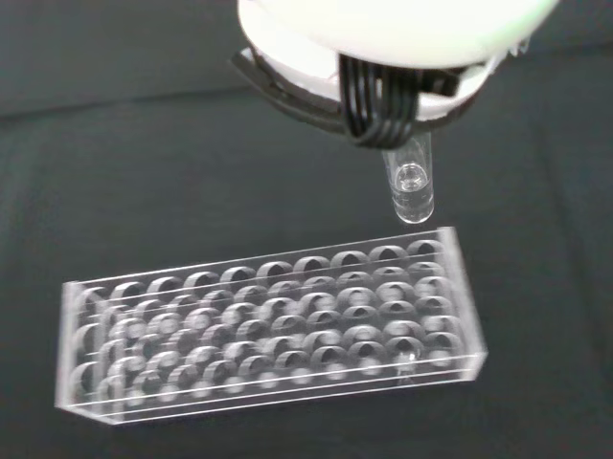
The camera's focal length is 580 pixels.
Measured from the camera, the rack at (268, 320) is 0.42 metres away.
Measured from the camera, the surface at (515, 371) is 0.39 metres away.
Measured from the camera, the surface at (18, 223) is 0.50 metres away.
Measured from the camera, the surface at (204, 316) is 0.43 metres away.
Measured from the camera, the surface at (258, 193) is 0.48 metres away.
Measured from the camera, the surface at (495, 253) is 0.43 metres away.
